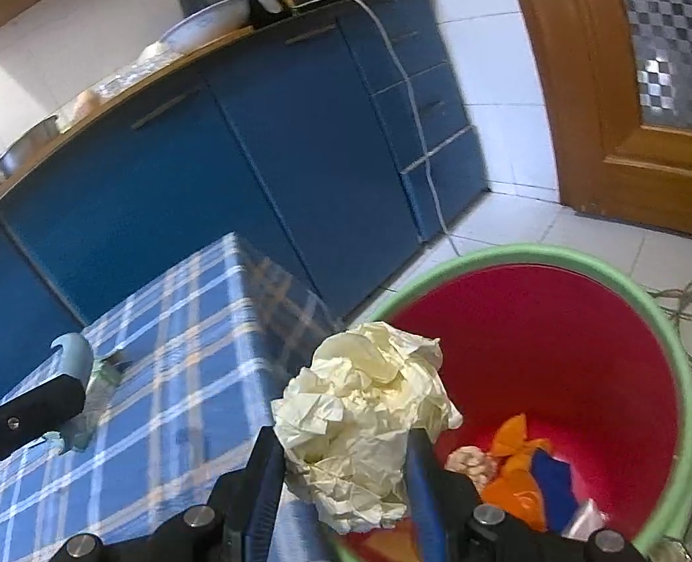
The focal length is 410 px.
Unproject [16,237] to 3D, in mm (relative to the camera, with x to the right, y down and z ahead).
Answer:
(-570, -99, 537)

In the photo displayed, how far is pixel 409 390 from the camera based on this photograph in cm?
11.8

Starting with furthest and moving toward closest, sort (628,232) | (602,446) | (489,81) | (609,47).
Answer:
(489,81) → (628,232) → (609,47) → (602,446)

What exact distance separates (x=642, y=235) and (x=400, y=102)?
2.554ft

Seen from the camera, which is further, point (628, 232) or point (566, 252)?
point (628, 232)

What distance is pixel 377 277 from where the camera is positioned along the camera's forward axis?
113.8 cm

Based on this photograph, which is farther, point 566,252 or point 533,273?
point 533,273

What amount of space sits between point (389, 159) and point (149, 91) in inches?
25.01

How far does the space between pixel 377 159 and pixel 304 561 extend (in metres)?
0.996

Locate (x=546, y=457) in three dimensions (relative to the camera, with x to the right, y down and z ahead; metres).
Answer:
(0.203, 0.171, 0.344)

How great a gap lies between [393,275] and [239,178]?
1.869 ft

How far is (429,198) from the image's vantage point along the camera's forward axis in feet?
3.894

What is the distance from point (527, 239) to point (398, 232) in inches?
15.37

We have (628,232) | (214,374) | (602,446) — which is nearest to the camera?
(214,374)

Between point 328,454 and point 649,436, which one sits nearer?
point 328,454

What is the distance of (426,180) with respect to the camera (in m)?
1.163

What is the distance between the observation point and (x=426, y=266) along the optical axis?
118.9 centimetres

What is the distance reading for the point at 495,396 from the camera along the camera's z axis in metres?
0.369

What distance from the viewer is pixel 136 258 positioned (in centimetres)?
69.9

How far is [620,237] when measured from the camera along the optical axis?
969 mm

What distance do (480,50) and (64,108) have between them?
122.0 cm

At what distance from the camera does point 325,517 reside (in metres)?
0.105

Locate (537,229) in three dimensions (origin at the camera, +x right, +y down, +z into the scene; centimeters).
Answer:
(58.3, -17.2, 114.7)
